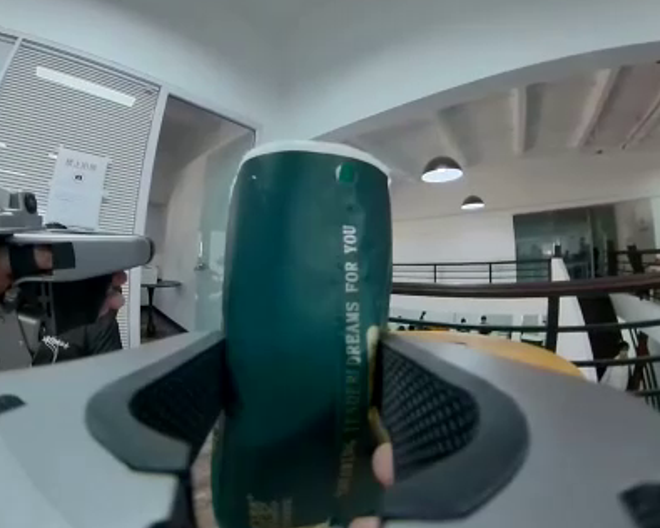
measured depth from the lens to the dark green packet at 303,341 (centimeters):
8.6
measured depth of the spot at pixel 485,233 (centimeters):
514.3
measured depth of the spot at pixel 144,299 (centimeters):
326.8
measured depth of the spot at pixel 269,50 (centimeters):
182.8
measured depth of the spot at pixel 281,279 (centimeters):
8.5
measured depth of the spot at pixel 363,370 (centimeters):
9.2
